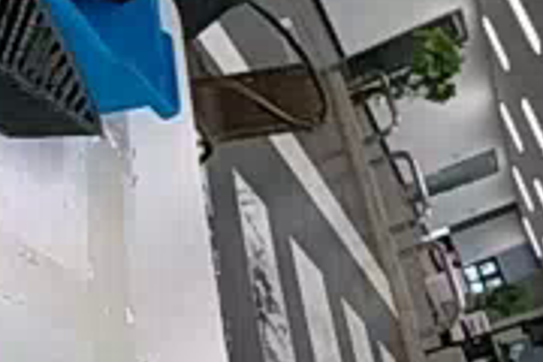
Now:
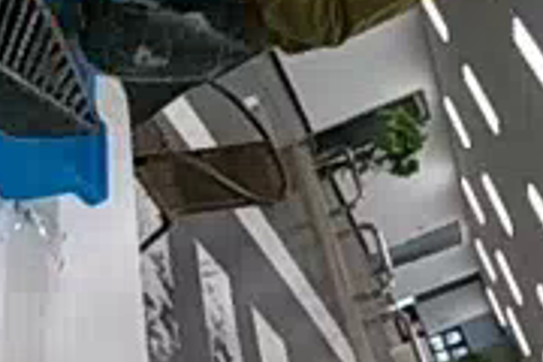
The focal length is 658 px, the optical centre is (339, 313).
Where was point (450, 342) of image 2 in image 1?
[485, 273]
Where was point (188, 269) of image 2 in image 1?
[227, 198]
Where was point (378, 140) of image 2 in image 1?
[414, 63]
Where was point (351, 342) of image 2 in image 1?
[386, 272]
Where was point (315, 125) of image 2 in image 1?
[348, 49]
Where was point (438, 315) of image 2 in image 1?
[473, 246]
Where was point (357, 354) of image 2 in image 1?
[392, 284]
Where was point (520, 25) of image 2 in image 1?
out of view
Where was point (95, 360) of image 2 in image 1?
[169, 274]
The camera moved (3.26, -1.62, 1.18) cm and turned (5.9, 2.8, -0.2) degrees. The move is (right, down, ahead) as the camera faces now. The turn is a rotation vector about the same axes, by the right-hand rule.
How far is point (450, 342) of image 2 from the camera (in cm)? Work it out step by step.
In image 1: (485, 273)
Lens distortion: small
Corrected for the turn = (485, 273) rotated by (-5.9, -2.8, 0.2) degrees = (451, 341)
Shift in x = 451 - 450 = 1 px, too small to triangulate
Depth ~ 856.4 cm
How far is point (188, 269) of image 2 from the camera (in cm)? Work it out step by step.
In image 1: (227, 198)
Lens distortion: small
Corrected for the turn = (227, 198) rotated by (-5.9, -2.8, 0.2) degrees = (196, 266)
Shift in x = 196 - 188 = 8 px, too small to triangulate
Depth ~ 319.8 cm
